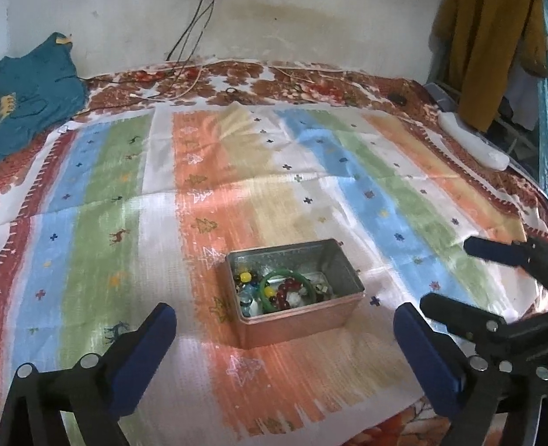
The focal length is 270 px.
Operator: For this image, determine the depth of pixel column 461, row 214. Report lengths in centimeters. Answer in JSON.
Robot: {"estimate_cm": 55.0}
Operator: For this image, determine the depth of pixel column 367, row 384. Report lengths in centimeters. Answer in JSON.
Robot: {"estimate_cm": 24.5}
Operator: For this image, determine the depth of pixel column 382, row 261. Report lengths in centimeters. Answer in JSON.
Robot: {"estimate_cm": 40.3}
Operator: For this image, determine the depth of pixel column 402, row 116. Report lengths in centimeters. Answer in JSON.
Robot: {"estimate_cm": 99.7}
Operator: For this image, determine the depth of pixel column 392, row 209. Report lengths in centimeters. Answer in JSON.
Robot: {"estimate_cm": 51.4}
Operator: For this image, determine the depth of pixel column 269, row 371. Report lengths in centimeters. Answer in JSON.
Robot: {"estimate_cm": 25.7}
